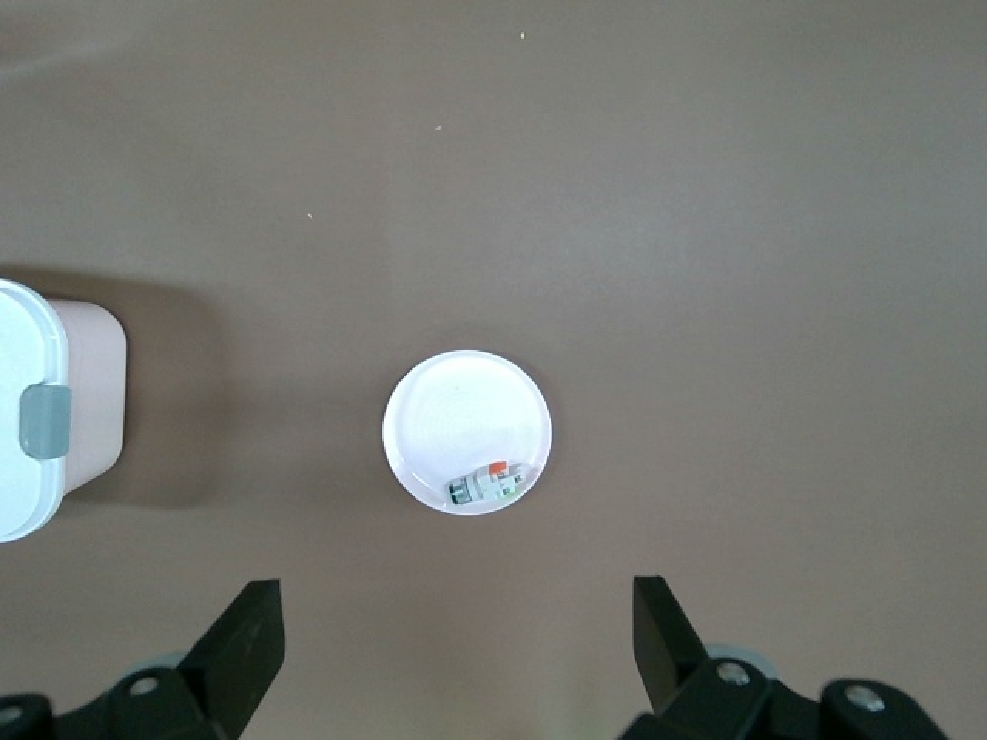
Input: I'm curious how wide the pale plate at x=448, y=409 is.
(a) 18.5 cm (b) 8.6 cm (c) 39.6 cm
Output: a
